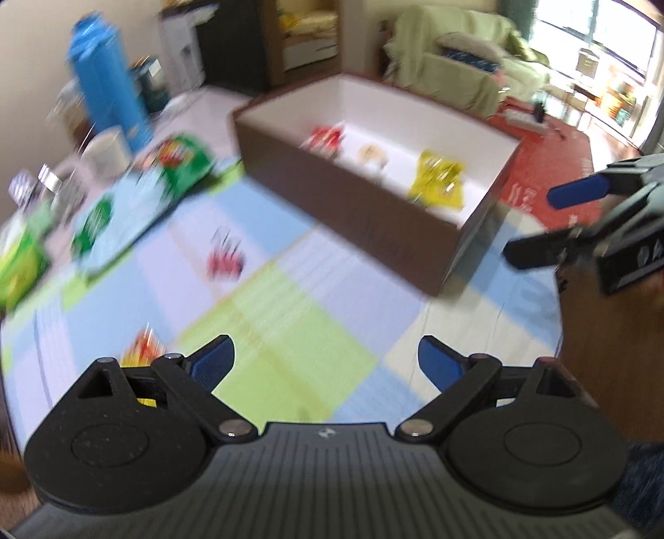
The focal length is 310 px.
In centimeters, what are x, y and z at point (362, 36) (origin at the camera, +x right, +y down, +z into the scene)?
(24.4, -153.2, 165.8)

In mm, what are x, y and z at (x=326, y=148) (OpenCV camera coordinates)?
(0, -187, 475)

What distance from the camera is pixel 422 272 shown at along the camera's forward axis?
12.09 inches

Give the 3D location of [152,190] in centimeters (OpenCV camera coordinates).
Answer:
(-25.8, -11.0, 39.8)

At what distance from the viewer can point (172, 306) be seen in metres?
0.33

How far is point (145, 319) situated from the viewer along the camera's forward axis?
1.054ft

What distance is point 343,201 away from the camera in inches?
12.80

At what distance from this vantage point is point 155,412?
0.06 m

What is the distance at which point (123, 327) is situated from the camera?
313 mm

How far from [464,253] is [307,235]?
0.667ft

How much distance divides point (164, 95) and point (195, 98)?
0.10 m

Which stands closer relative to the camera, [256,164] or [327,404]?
[327,404]

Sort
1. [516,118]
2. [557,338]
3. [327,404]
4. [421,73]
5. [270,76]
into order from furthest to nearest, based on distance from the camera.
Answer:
[270,76], [421,73], [516,118], [557,338], [327,404]

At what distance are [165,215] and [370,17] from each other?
1997 millimetres

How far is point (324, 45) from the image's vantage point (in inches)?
112.60

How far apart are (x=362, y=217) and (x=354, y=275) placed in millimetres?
70

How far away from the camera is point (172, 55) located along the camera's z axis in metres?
0.91

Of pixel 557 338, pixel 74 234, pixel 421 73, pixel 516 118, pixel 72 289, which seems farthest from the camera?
pixel 421 73

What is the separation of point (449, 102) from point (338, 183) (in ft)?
5.99

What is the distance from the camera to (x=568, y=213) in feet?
1.77

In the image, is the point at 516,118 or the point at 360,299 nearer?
the point at 360,299

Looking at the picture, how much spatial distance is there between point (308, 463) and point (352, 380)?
0.24 meters

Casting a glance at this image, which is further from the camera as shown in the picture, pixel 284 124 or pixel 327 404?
pixel 284 124
